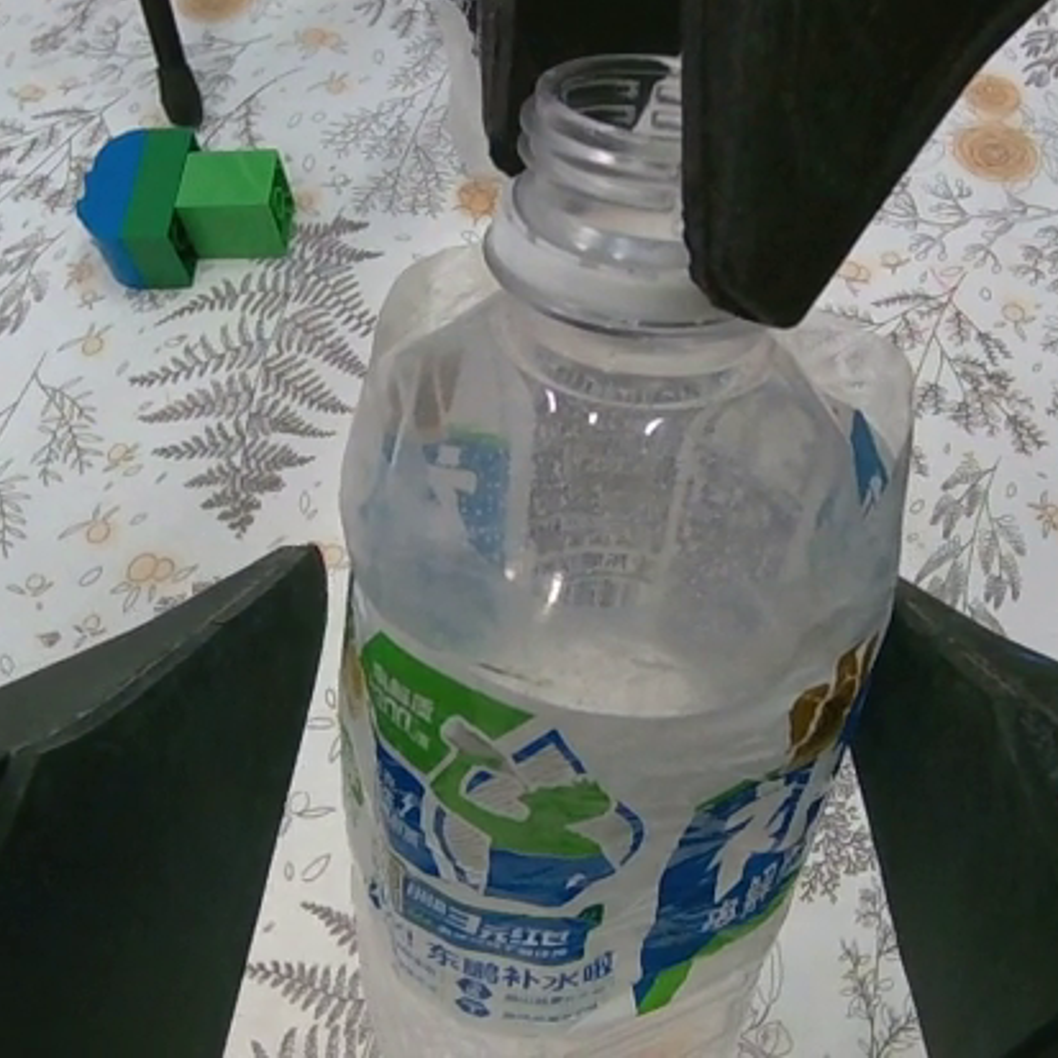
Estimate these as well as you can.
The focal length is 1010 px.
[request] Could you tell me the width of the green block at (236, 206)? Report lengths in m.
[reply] 0.047 m
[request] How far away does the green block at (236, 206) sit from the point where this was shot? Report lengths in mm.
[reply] 407 mm
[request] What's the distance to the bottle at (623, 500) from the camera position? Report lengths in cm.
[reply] 9.3 cm
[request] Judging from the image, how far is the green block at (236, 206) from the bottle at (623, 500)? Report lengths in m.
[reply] 0.361 m
